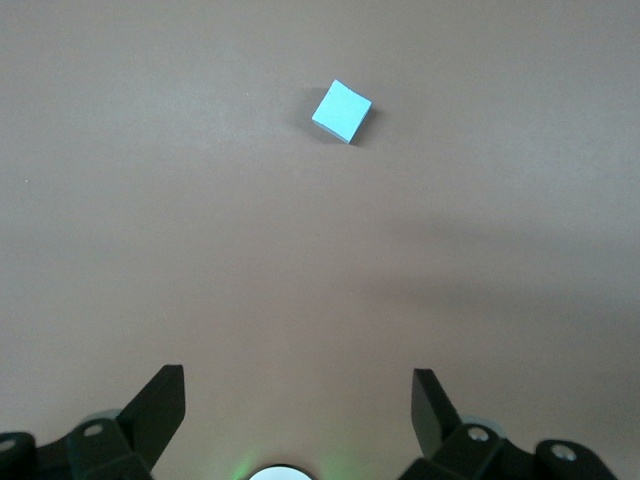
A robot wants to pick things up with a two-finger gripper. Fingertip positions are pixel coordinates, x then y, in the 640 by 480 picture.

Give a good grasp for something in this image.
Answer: [[317, 98], [365, 130]]

